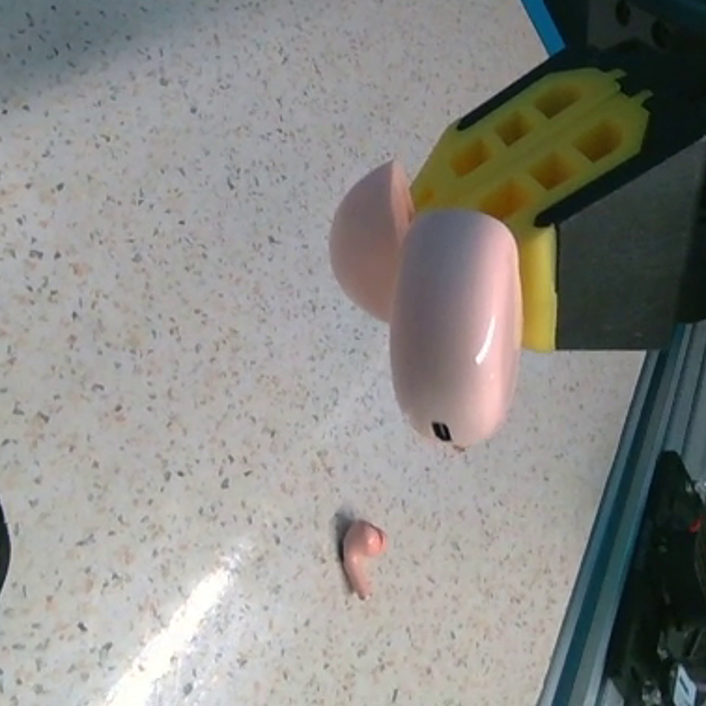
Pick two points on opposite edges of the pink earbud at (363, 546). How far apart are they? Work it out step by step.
Real size: about 2.6 cm
Opposite edges: (351, 583), (371, 524)
Apparent size = sqrt((371 - 351)^2 + (583 - 524)^2) = 62 px
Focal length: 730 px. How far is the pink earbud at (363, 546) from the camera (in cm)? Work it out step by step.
Depth = focal length * real size / apparent size = 730 * 2.6 / 62 = 30.6 cm
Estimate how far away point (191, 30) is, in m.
0.33
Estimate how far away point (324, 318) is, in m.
0.35
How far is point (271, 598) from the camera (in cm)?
28.7
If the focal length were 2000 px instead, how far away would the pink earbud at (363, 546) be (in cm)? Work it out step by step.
Depth = focal length * real size / apparent size = 2000 * 2.6 / 62 = 83.9 cm
